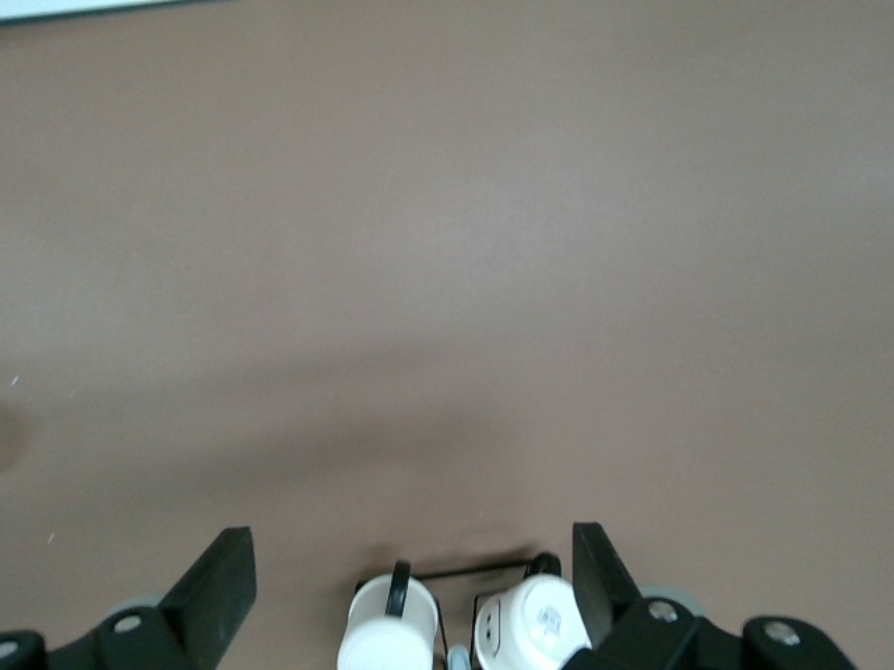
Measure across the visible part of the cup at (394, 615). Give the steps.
Physical size ≈ 9.3 cm
Endpoints: (349, 615), (437, 615)
Size in the image = 437 - 349 = 88 px
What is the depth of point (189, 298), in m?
0.593
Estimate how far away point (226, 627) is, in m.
0.130
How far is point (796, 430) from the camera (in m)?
0.629
